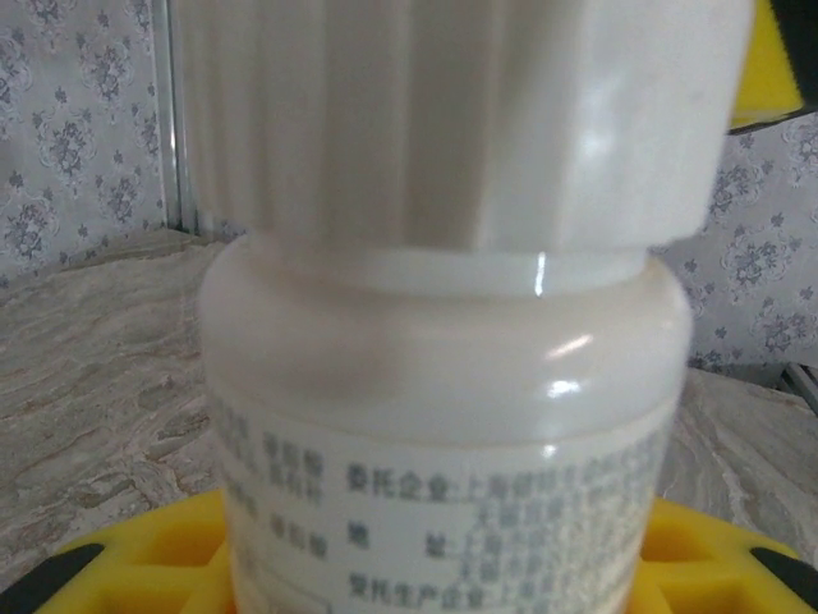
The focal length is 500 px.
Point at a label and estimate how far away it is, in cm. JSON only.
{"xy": [348, 523], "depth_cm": 4.9}
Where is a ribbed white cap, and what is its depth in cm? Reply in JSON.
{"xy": [447, 124], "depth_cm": 4.3}
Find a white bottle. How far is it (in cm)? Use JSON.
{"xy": [444, 326], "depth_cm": 4.6}
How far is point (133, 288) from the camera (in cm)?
45.6
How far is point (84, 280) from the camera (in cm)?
45.6
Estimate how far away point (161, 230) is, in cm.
57.5
